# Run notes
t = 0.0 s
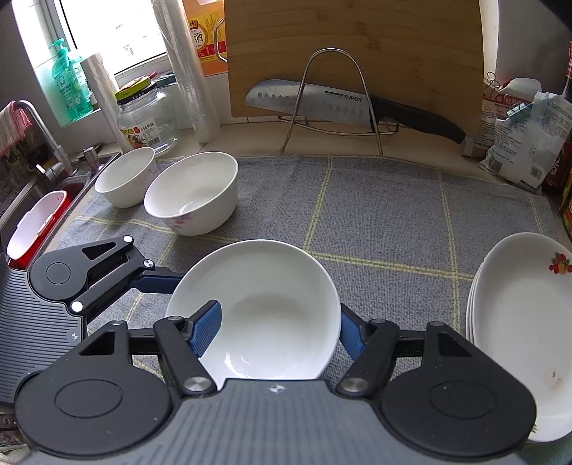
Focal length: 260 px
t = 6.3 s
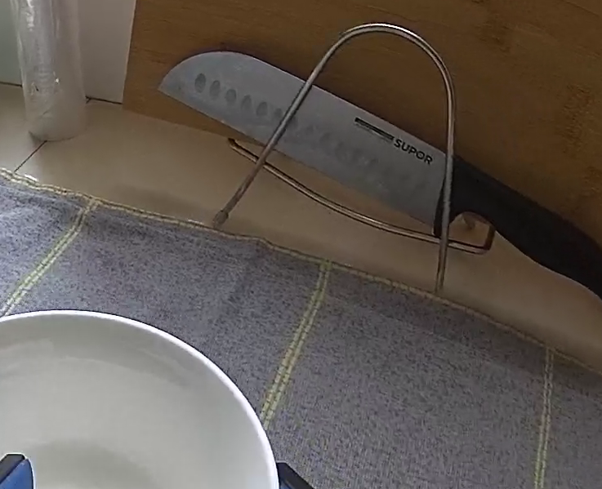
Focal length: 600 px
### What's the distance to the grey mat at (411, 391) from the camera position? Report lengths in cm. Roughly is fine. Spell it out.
thirty-one centimetres

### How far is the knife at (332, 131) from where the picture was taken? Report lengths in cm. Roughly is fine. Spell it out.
thirty-three centimetres

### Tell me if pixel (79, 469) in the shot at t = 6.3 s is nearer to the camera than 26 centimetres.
yes

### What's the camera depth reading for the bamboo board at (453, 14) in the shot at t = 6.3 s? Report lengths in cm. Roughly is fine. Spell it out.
thirty-one centimetres

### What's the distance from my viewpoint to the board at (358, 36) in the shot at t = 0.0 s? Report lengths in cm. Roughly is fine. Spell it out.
twenty-four centimetres

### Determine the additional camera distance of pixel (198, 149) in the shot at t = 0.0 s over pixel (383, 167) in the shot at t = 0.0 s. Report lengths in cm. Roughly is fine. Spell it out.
twelve centimetres

